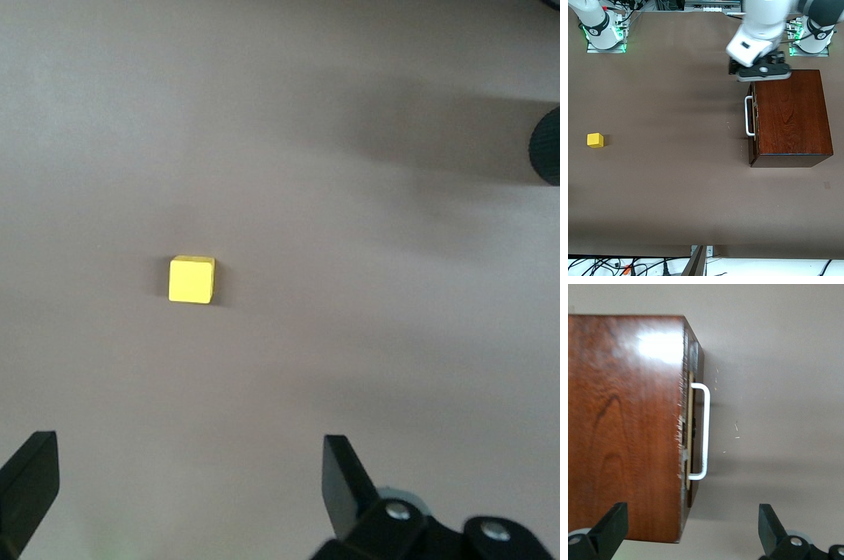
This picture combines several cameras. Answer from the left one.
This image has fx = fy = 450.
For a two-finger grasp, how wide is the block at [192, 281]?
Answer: approximately 0.06 metres
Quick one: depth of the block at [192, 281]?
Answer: approximately 0.54 metres
